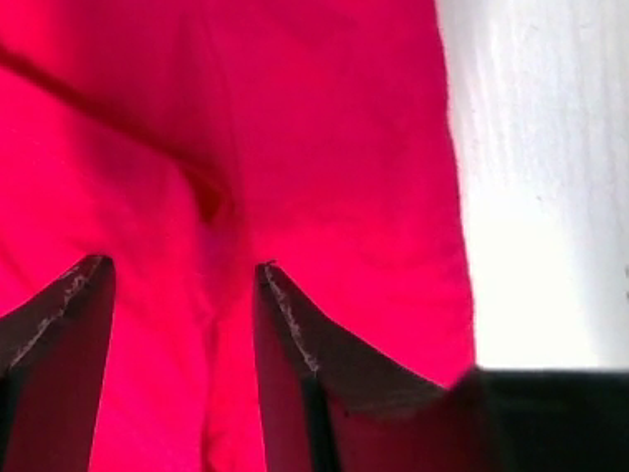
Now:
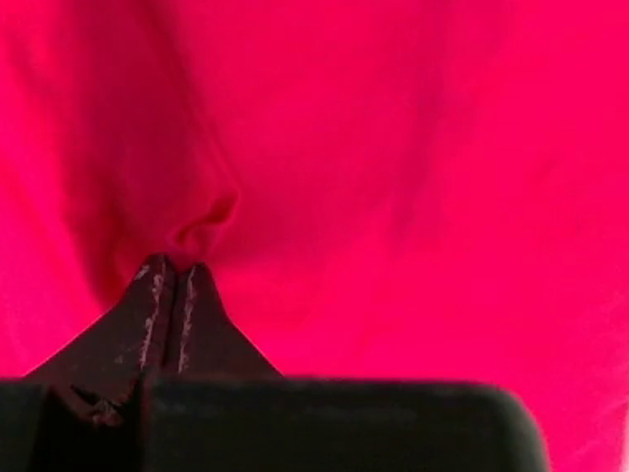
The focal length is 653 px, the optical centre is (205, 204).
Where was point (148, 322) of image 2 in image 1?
on the gripper
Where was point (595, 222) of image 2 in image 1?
[399, 307]
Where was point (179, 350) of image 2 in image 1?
on the gripper
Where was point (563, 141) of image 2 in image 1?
[355, 251]
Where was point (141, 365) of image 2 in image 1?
on the gripper
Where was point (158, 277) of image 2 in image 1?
on the gripper
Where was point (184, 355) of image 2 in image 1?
on the gripper
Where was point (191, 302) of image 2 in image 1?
on the gripper
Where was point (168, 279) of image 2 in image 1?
on the gripper
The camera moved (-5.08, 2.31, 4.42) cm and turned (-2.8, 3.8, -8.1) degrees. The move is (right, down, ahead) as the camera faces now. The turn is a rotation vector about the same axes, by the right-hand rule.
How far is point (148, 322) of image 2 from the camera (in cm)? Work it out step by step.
Match in image 1: it moves with the camera, so can't triangulate
Depth ≈ 10.3 cm
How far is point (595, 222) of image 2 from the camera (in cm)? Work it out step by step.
Match in image 1: (399, 307)
Lens distortion: small
Corrected for the turn = (399, 307) rotated by (2.8, -3.8, 8.1) degrees = (338, 296)
Disparity in x = 338 − 595 = -257 px
Pixels from centre = 338 − 205 = 133 px
Depth = (focal length × move right − pixels from centre × move ahead) ÷ disparity = (653 × (-5.08) − 133 × 4.42) ÷ (-257) = (-3317.24 − 587.86) ÷ (-257) = -3905.1 ÷ (-257) = 15.2 cm
